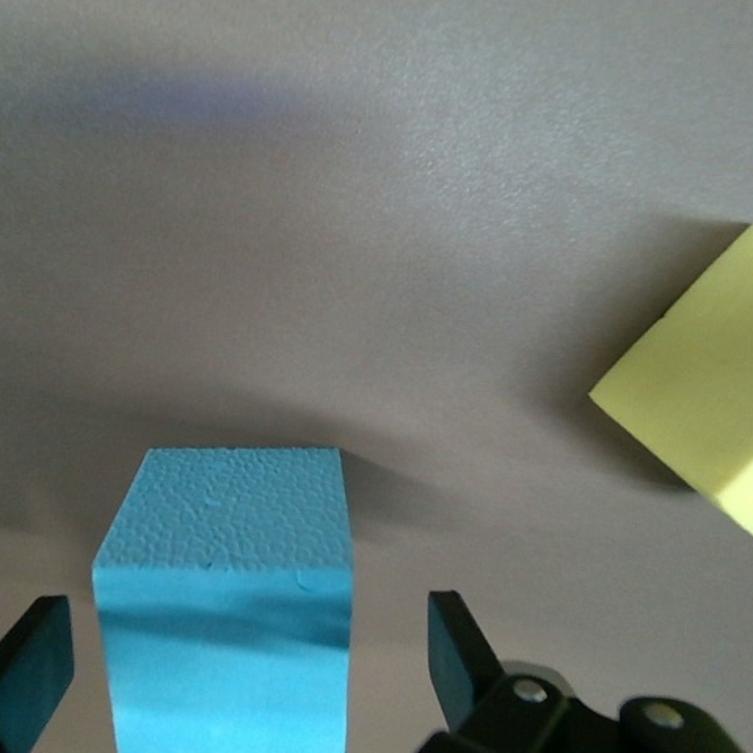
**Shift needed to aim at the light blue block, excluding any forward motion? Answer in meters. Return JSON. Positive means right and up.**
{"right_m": -0.005, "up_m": 0.021}

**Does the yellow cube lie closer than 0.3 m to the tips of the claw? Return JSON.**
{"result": true}

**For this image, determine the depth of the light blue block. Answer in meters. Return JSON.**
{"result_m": 0.133}

